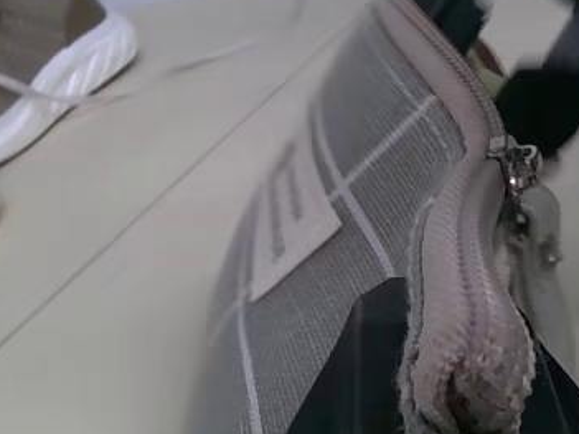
Can you see whether the surface at [70, 297] or the surface at [497, 193] is farther from the camera?
(1) the surface at [70, 297]
(2) the surface at [497, 193]
(1) the surface at [70, 297]
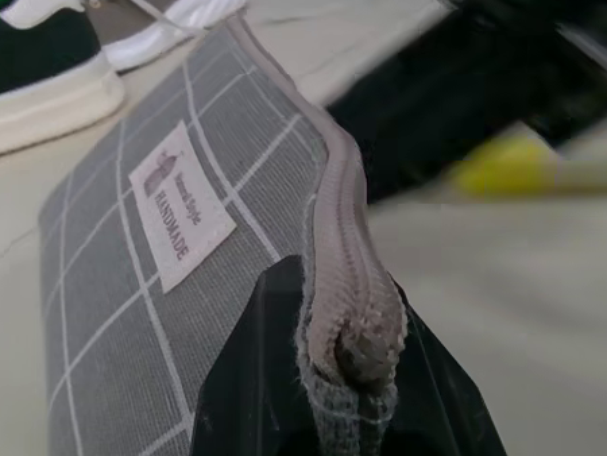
Can you see whether the surface at [176, 371] or the surface at [417, 43] is farther from the camera?
(1) the surface at [176, 371]
(2) the surface at [417, 43]
(2) the surface at [417, 43]
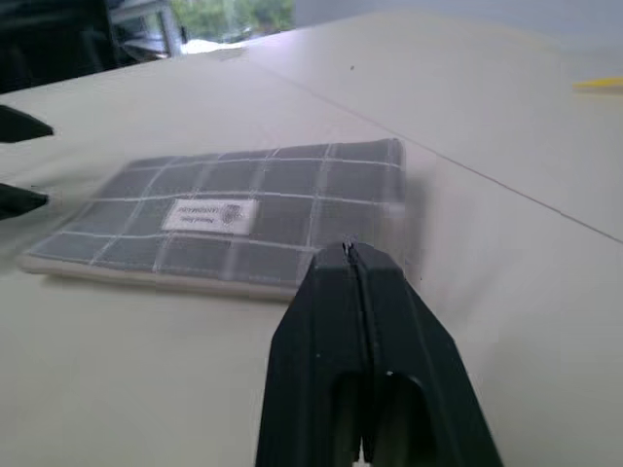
Can you see whether the surface at [393, 143] or the surface at [273, 130] is farther from the camera?
(1) the surface at [273, 130]
(2) the surface at [393, 143]
(1) the surface at [273, 130]
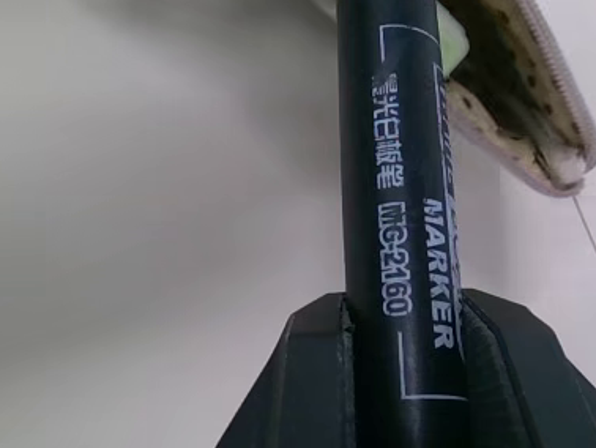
Can you see whether the surface at [237, 426] or the surface at [429, 147] is farther from the camera?
(1) the surface at [237, 426]
(2) the surface at [429, 147]
(2) the surface at [429, 147]
